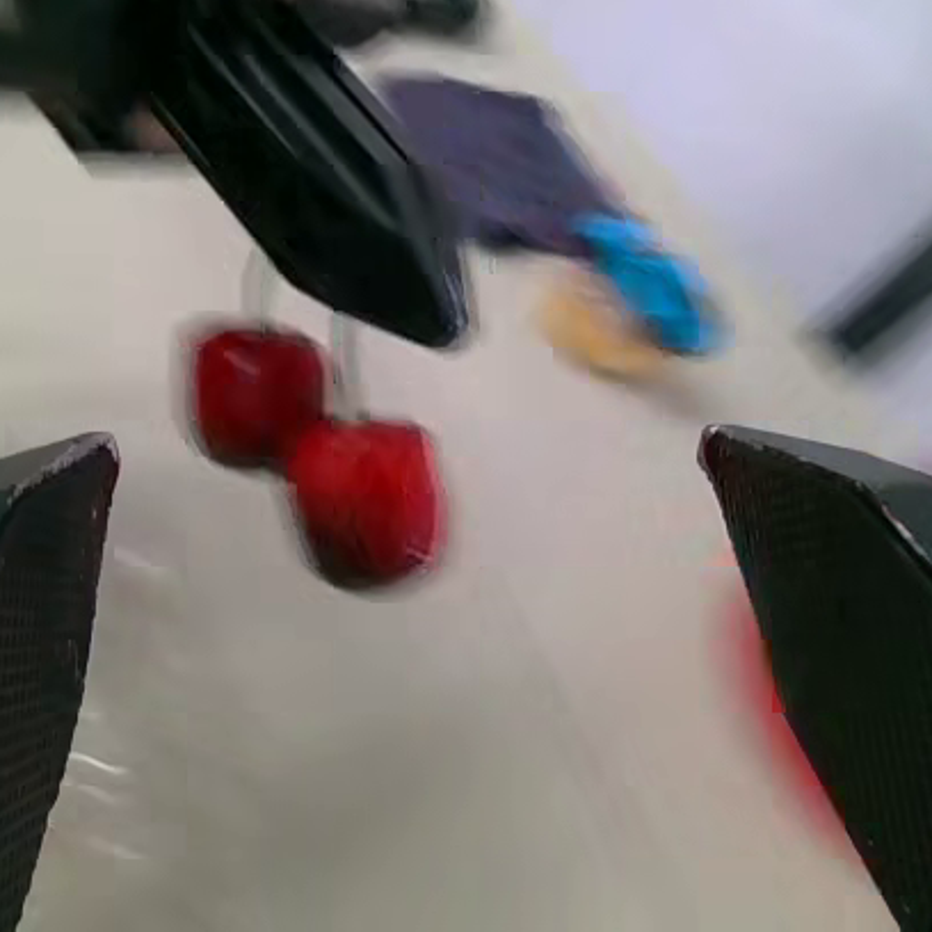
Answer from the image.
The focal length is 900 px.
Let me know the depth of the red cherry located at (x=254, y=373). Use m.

0.149 meters

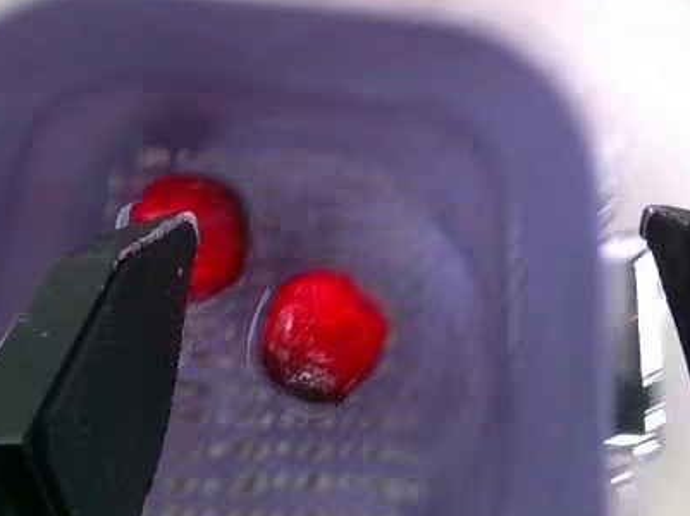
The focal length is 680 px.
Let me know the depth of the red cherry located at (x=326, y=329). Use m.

0.173 meters

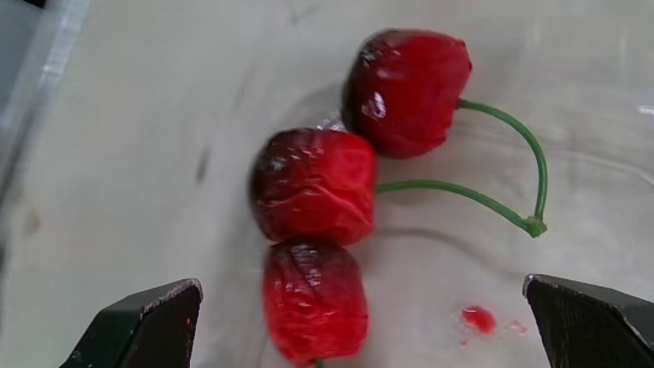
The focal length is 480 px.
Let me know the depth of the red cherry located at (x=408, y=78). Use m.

0.112 meters

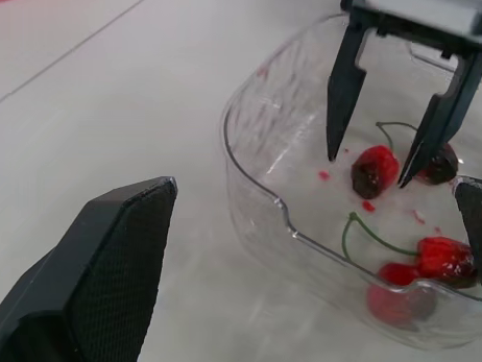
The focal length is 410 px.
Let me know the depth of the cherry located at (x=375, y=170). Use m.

0.234 meters

